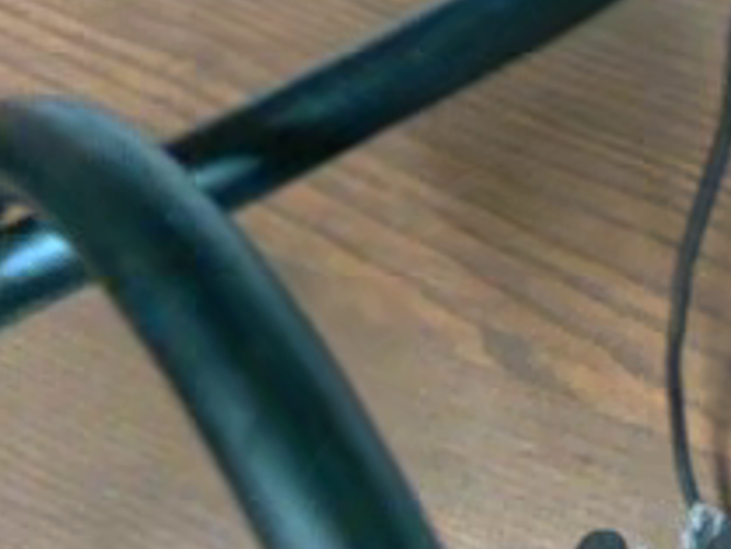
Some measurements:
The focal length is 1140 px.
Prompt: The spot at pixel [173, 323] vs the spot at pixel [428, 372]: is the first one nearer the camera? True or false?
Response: true

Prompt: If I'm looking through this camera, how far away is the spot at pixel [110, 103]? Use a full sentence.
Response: From the viewpoint of this photo, the spot at pixel [110, 103] is 45.4 centimetres away.

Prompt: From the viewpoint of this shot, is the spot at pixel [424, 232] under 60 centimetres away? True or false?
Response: true

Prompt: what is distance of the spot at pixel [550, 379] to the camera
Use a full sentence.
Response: The scene depth at the spot at pixel [550, 379] is 36.9 centimetres.

